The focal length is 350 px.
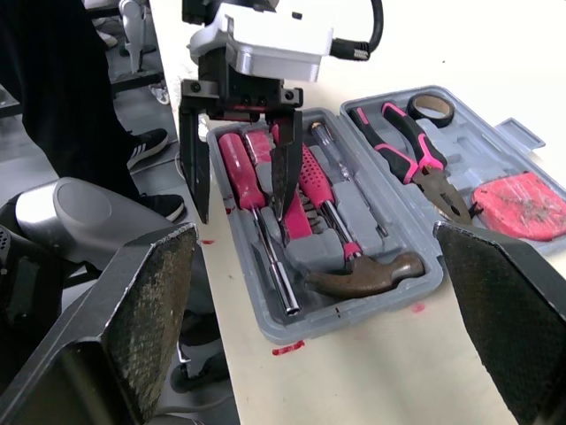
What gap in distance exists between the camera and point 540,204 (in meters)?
0.247

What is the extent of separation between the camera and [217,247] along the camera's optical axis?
24.9 cm

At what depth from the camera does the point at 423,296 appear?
0.210 m

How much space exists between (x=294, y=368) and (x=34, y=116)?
90.2 centimetres

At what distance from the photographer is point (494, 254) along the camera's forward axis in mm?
73

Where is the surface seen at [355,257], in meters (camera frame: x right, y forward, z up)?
(0.048, 0.228, -0.029)

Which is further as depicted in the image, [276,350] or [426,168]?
[426,168]

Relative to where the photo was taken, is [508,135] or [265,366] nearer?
[265,366]

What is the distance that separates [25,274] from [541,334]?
12.90 inches

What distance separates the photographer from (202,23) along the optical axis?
216mm

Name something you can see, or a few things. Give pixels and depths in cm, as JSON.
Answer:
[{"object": "pink-handled pliers", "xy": [416, 163], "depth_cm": 28.3}, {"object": "pink tape measure", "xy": [522, 204], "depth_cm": 24.7}, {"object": "open grey plastic tool case", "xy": [354, 307], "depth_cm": 19.8}, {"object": "black tape roll", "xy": [432, 106], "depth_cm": 34.3}]

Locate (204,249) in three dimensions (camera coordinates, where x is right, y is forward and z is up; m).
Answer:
(-0.056, 0.250, -0.026)

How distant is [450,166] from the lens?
28.7cm

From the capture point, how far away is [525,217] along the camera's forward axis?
0.239 m

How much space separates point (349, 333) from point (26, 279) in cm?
25.0

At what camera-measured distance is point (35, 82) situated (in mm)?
771

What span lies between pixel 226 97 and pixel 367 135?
15.1 centimetres
